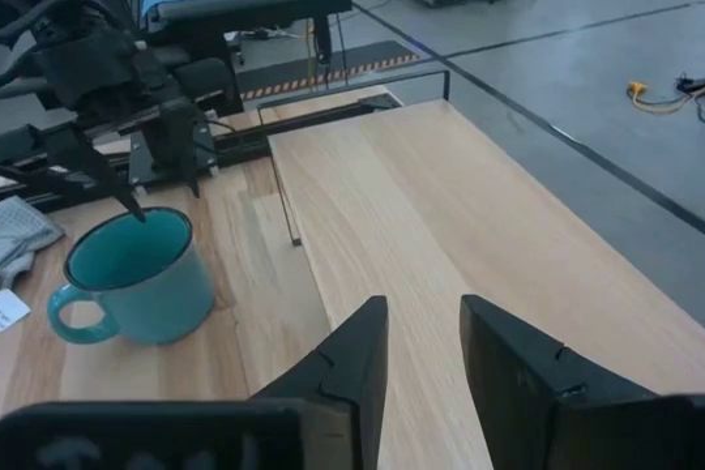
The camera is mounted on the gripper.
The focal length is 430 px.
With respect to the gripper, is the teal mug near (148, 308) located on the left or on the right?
To center on the teal mug, the arm must translate left.
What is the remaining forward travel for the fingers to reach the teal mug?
The gripper's remaining advance to be level with the teal mug is 0.236 metres.
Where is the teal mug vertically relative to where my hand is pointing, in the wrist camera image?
Seen from the wrist camera, the teal mug sits off the gripper axis vertically, at 0.138 metres down.
